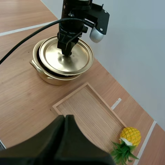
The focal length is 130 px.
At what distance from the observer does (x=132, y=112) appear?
51.4cm

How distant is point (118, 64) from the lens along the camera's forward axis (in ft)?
1.745

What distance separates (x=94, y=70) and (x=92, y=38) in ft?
0.844

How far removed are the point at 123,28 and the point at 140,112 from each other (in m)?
0.326

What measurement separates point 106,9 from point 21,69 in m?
0.351

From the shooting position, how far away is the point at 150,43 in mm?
419

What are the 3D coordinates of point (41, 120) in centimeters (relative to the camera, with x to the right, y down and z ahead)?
(-11.3, 10.4, 36.2)

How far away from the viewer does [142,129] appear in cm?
48.9

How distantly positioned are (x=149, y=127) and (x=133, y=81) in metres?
0.187

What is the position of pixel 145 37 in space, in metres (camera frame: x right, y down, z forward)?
(0.198, -0.142, 0.422)

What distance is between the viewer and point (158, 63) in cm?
43.0

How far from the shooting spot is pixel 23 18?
539mm

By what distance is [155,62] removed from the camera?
0.435 m

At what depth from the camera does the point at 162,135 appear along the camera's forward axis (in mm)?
514

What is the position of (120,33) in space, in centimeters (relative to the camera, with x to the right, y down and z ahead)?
(13.4, -17.3, 46.7)

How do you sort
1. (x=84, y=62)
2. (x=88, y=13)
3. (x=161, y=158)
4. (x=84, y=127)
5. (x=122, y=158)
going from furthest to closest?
1. (x=161, y=158)
2. (x=84, y=62)
3. (x=84, y=127)
4. (x=122, y=158)
5. (x=88, y=13)

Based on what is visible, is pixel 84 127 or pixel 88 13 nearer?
pixel 88 13

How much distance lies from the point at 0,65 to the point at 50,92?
0.169 metres

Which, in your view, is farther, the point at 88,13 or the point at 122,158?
the point at 122,158

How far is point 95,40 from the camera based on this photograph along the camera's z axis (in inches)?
11.66

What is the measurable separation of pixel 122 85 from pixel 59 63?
30.2 centimetres

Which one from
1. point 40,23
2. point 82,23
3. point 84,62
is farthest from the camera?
point 40,23

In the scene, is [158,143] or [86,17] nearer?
[86,17]
